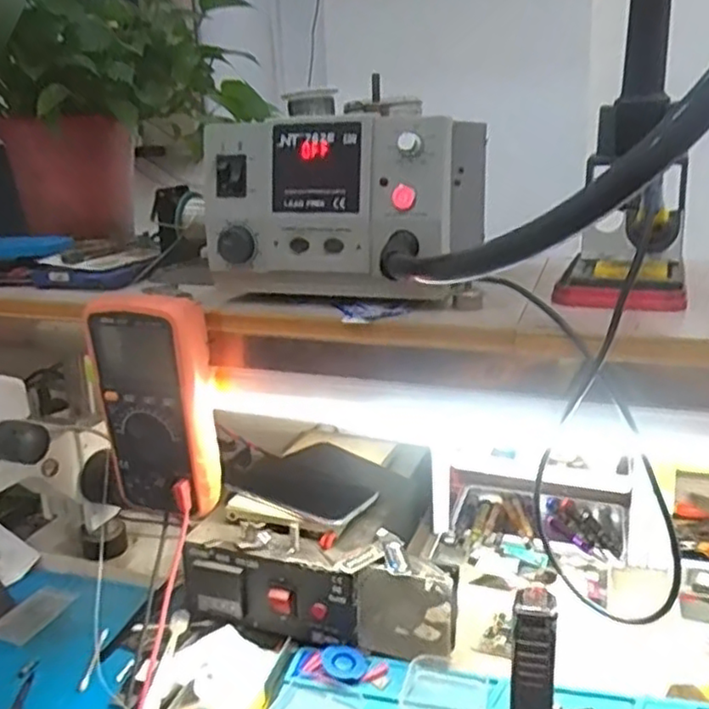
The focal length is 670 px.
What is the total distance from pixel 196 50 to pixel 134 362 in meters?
0.45

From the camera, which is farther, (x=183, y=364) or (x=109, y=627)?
(x=109, y=627)

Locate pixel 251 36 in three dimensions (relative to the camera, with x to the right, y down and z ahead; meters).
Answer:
(-0.223, -0.692, 1.458)

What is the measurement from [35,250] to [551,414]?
0.56m

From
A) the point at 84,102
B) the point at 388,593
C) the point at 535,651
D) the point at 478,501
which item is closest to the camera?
the point at 535,651

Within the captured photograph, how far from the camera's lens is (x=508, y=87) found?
4.630 feet

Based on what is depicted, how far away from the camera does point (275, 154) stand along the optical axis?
0.50 m

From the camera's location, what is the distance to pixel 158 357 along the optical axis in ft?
1.67

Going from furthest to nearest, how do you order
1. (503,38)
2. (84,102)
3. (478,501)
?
(503,38) → (478,501) → (84,102)

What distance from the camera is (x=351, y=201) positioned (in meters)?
0.49

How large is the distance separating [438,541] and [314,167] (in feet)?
1.43

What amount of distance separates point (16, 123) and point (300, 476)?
0.49 metres

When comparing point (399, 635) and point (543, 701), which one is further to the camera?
point (399, 635)

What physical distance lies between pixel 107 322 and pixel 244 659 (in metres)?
0.30

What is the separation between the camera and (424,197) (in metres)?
0.47

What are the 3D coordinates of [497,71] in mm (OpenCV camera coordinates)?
(302, -594, 1404)

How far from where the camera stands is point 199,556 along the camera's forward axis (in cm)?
60.5

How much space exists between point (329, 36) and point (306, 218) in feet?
3.34

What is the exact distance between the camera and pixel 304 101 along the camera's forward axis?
594 mm

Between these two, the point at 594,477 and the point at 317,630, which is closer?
the point at 317,630

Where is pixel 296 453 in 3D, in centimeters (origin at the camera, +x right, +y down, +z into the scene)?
(-6.5, 11.2, 76.6)

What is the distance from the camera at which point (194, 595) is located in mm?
626

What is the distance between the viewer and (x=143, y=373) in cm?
51.9
